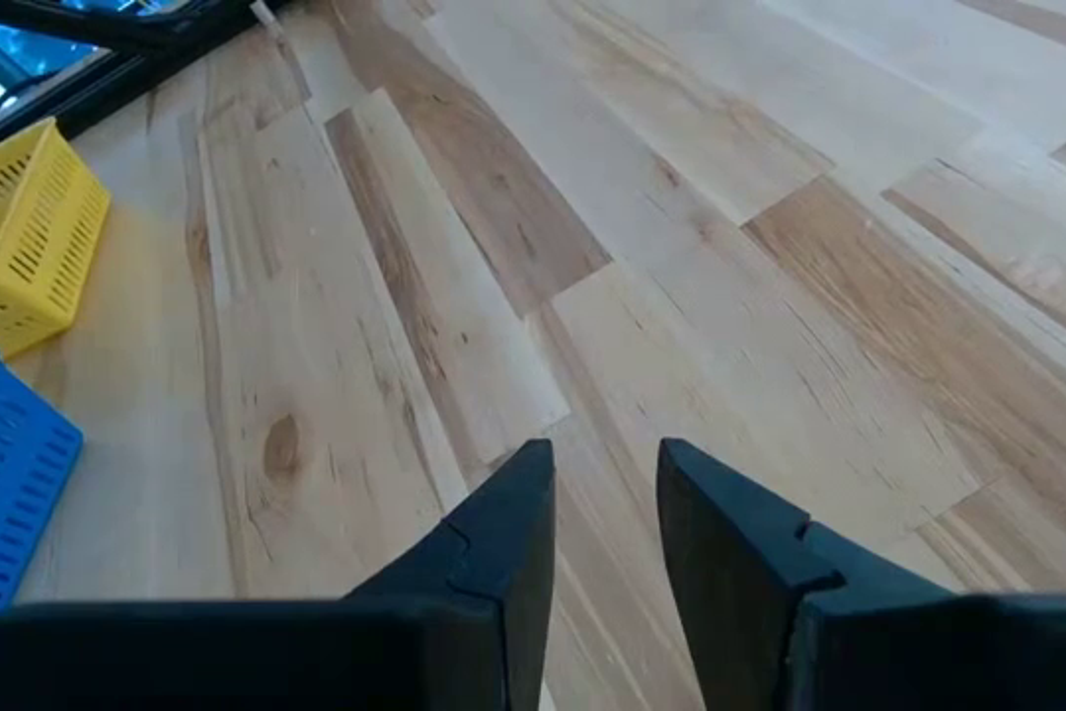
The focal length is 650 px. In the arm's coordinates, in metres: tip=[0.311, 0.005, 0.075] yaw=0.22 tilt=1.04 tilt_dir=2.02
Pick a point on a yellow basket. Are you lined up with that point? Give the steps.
Yellow basket: at (8, 214)
Going straight down, the gripper lands at: (709, 602)
Offset right in the picture ≈ -0.338 m
Offset up in the picture ≈ 0.221 m
Picture right, in the arm's axes = (cos(yaw), sin(yaw)) = (cos(0.22), sin(0.22)) = (0.976, 0.218)
Picture up, in the arm's axes = (-sin(yaw), cos(yaw)) = (-0.218, 0.976)
Move = offset right · picture right + offset up · picture up = -0.338 · (0.976, 0.218) + 0.221 · (-0.218, 0.976) = (-0.378, 0.142) m
Goal = tip + move = (0.311, 0.005) + (-0.378, 0.142) = (-0.067, 0.147) m
Length of the move = √((-0.378)² + 0.142²) = 0.404 m
Lined up (within 0.02 m)? 0.404 ≥ 0.02, so no
